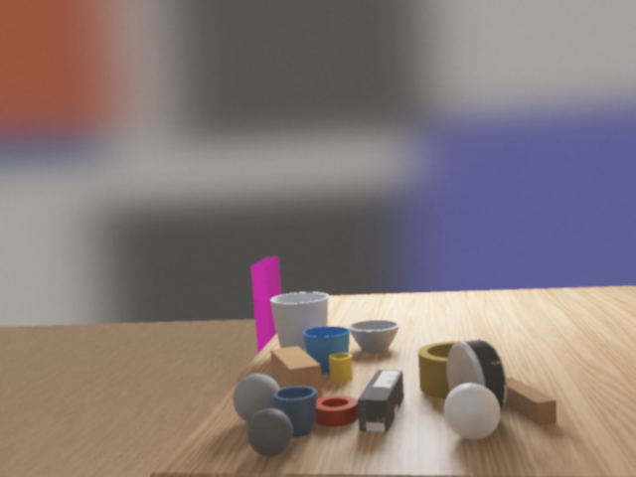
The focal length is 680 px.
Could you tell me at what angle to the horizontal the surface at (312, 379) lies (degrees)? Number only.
90
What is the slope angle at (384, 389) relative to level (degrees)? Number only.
0
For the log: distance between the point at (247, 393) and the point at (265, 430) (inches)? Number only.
3.8
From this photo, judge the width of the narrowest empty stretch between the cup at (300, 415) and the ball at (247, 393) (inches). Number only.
0.3
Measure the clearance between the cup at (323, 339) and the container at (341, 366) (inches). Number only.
0.4
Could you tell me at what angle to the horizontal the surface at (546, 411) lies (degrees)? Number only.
90
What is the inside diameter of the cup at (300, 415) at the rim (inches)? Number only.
1.6
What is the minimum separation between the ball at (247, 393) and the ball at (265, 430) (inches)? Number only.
1.8
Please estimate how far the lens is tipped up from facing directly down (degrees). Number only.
85
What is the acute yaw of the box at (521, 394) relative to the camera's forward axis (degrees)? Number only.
13
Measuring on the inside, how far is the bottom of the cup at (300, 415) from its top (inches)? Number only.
1.6
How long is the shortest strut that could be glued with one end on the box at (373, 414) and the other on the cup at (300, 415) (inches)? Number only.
1.8
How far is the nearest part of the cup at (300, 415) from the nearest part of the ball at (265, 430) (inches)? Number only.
0.7
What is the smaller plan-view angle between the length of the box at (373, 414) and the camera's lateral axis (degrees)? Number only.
74
